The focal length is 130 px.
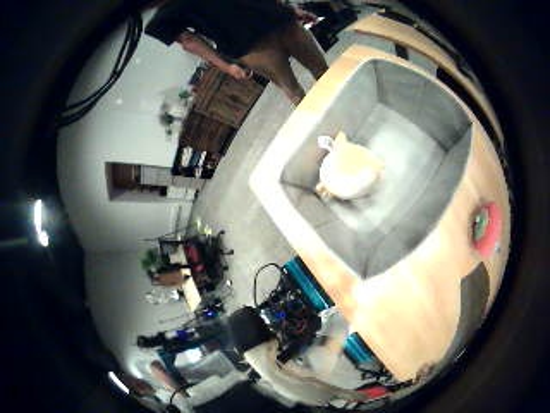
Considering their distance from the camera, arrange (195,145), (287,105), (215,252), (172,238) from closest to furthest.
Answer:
(287,105)
(195,145)
(215,252)
(172,238)

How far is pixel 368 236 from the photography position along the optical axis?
0.247 metres

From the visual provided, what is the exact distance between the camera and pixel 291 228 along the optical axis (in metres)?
0.404

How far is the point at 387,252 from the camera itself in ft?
0.480

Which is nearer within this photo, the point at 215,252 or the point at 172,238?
the point at 215,252

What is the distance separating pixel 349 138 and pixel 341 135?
69 mm

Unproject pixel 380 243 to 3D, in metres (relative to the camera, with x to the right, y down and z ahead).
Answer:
(0.203, 0.077, 0.195)

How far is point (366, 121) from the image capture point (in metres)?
0.248

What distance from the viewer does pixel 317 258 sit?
34.4cm

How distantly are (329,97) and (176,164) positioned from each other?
249.4 cm

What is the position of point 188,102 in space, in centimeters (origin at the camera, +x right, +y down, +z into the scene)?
(-126.6, -148.7, 135.3)

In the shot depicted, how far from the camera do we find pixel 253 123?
5.629 ft

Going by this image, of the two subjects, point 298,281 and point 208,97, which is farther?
point 208,97

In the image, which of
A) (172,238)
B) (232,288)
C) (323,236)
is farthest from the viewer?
(172,238)

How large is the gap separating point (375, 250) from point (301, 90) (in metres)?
1.126

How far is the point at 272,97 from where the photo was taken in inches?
58.64

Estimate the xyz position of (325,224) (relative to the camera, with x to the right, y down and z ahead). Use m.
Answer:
(0.095, 0.040, 0.228)

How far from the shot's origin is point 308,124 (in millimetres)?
364

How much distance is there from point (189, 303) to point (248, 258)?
1.971 meters

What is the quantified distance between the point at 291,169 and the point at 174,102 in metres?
2.263

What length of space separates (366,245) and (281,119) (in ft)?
5.211

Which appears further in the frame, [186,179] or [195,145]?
[186,179]

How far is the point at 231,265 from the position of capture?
1.987 meters
